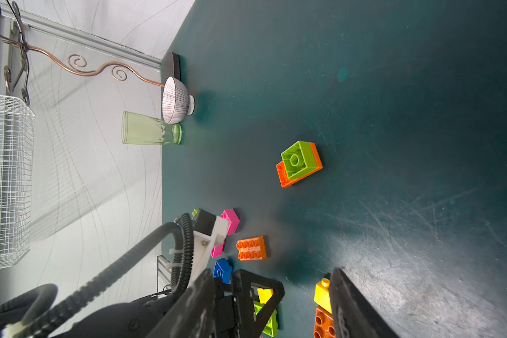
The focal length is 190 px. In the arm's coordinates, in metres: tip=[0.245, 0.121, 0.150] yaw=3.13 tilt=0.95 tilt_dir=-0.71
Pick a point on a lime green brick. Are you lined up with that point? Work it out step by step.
Lime green brick: at (272, 333)
Going straight down, the gripper lands at: (375, 235)
Error right in the image ≈ -0.136 m
Error up in the image ≈ -0.147 m
Image right, in the arm's axes = (cos(yaw), sin(yaw)) = (cos(3.13), sin(3.13)) = (-1.000, 0.012)
Image up, in the arm's axes = (-sin(yaw), cos(yaw)) = (-0.012, -1.000)
Move = error right * image right + error up * image up = -0.136 * (-1.000, 0.012) + (-0.147) * (-0.012, -1.000) = (0.138, 0.145) m
New position = tip + move = (0.245, 0.121) + (0.138, 0.145) = (0.383, 0.266) m
Distance to move = sqrt(0.138^2 + 0.145^2) = 0.200 m
Lined up (within 0.02 m)? 0.200 >= 0.02, so no
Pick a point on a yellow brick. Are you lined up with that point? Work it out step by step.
Yellow brick: at (323, 287)
Going straight down, the gripper lands at: (375, 235)
Error right in the image ≈ -0.052 m
Error up in the image ≈ -0.061 m
Image right, in the arm's axes = (cos(yaw), sin(yaw)) = (cos(3.13), sin(3.13)) = (-1.000, 0.012)
Image up, in the arm's axes = (-sin(yaw), cos(yaw)) = (-0.012, -1.000)
Move = error right * image right + error up * image up = -0.052 * (-1.000, 0.012) + (-0.061) * (-0.012, -1.000) = (0.053, 0.060) m
New position = tip + move = (0.245, 0.121) + (0.053, 0.060) = (0.298, 0.181) m
Distance to move = sqrt(0.053^2 + 0.060^2) = 0.080 m
Lined up (within 0.02 m)? 0.080 >= 0.02, so no
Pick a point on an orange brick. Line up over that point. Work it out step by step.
Orange brick: at (251, 247)
Going straight down, the gripper lands at: (375, 235)
Error right in the image ≈ -0.186 m
Error up in the image ≈ -0.048 m
Image right, in the arm's axes = (cos(yaw), sin(yaw)) = (cos(3.13), sin(3.13)) = (-1.000, 0.012)
Image up, in the arm's axes = (-sin(yaw), cos(yaw)) = (-0.012, -1.000)
Move = error right * image right + error up * image up = -0.186 * (-1.000, 0.012) + (-0.048) * (-0.012, -1.000) = (0.187, 0.046) m
New position = tip + move = (0.245, 0.121) + (0.187, 0.046) = (0.432, 0.167) m
Distance to move = sqrt(0.187^2 + 0.046^2) = 0.193 m
Already lined up (within 0.02 m)? 0.193 >= 0.02, so no
